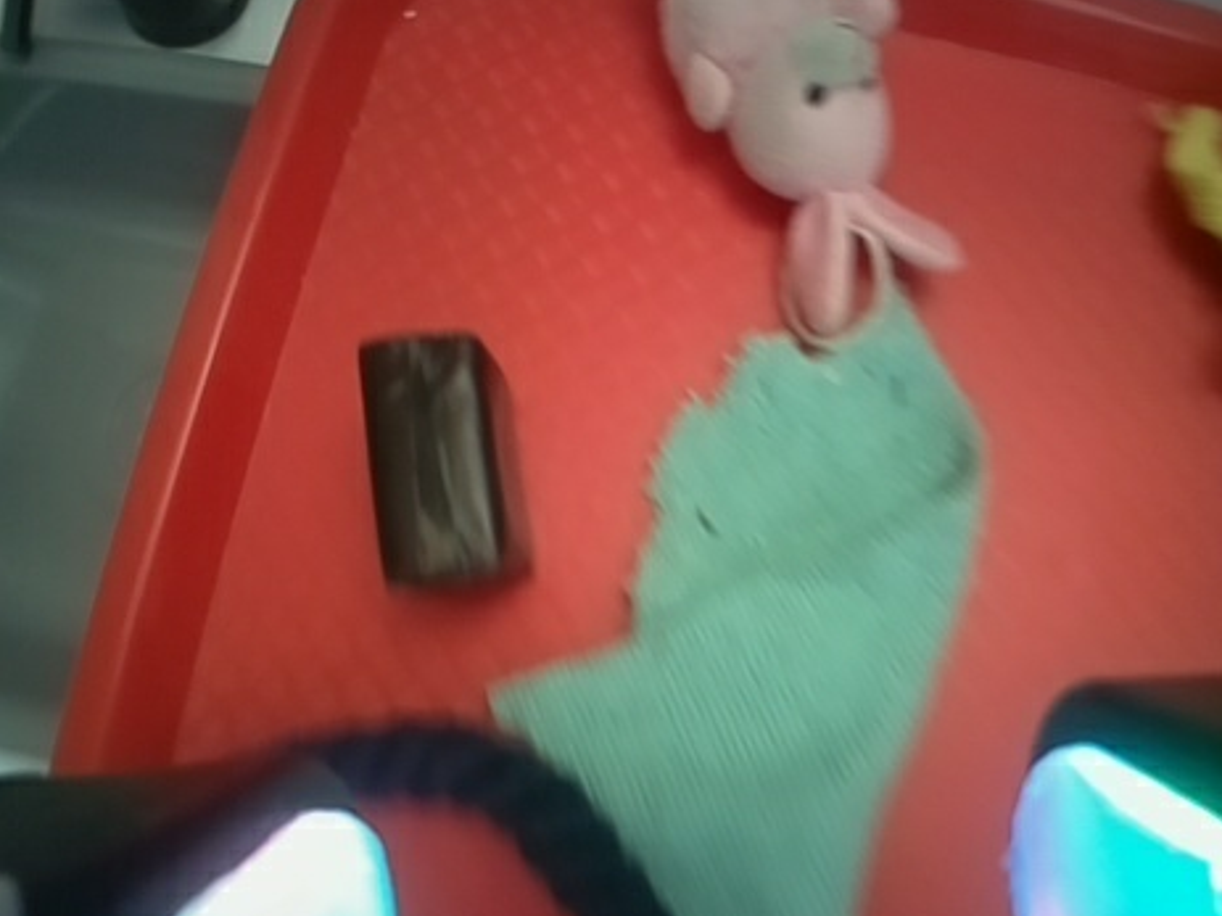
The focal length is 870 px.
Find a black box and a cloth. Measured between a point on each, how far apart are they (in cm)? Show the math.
Black box: pixel (444, 458), depth ~ 15.6 cm
Cloth: pixel (798, 626), depth ~ 17.9 cm
Gap across the image ~ 7.4 cm
Depth gap = 17.9 - 15.6 = 2.3 cm
Distance = sqrt(gap across the image**2 + depth gap**2) = sqrt(7.4**2 + 2.3**2) = 7.7 cm
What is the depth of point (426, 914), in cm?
17.2
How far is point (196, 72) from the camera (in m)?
0.21
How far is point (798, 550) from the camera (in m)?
0.18
